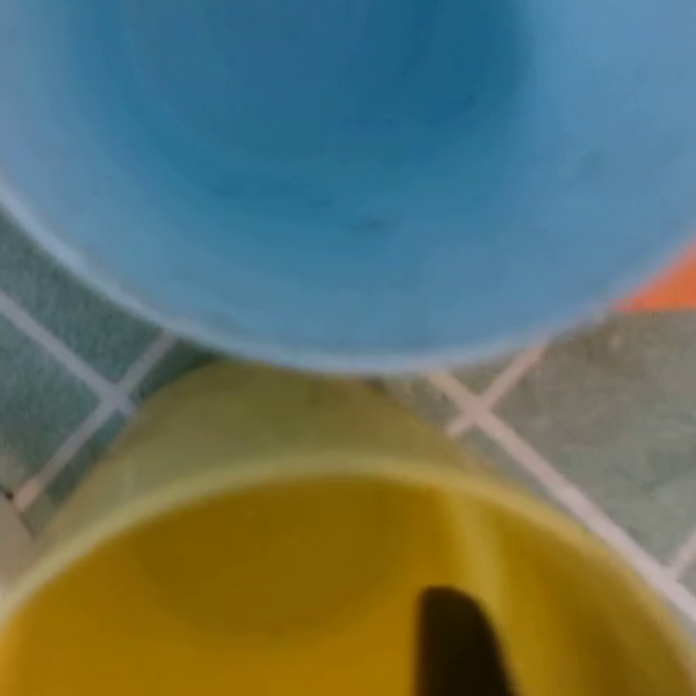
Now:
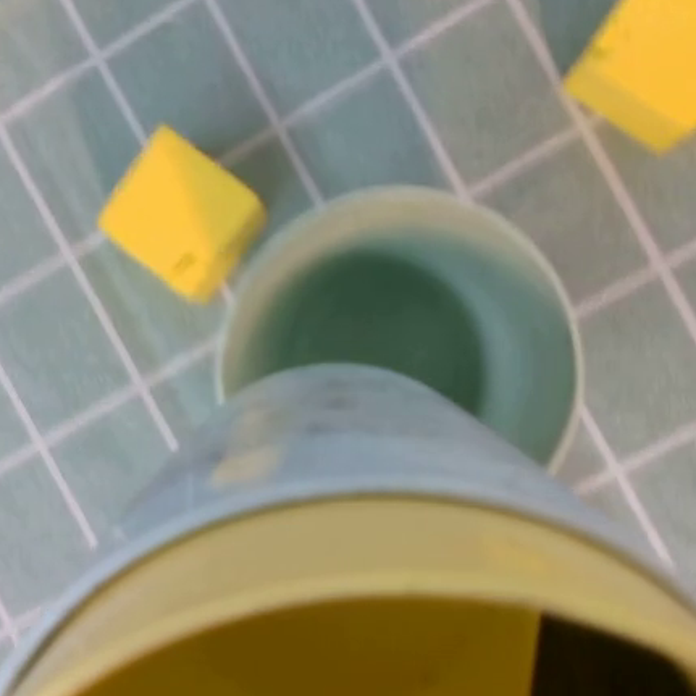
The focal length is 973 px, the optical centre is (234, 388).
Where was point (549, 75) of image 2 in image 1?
out of view
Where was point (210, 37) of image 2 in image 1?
out of view
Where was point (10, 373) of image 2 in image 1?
out of view
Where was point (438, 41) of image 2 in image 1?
out of view
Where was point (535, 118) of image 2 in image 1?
out of view
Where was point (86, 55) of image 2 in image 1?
out of view
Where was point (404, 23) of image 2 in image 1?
out of view
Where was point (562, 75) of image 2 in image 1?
out of view
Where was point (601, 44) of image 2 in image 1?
out of view
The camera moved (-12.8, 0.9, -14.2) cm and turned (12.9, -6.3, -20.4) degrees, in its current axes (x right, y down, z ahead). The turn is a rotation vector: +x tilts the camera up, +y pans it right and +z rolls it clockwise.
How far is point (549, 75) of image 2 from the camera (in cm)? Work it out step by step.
Match in image 1: out of view, so can't triangulate
Depth ~ 29.4 cm
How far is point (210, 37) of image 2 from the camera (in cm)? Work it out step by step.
Match in image 1: out of view, so can't triangulate
Depth ~ 32.1 cm
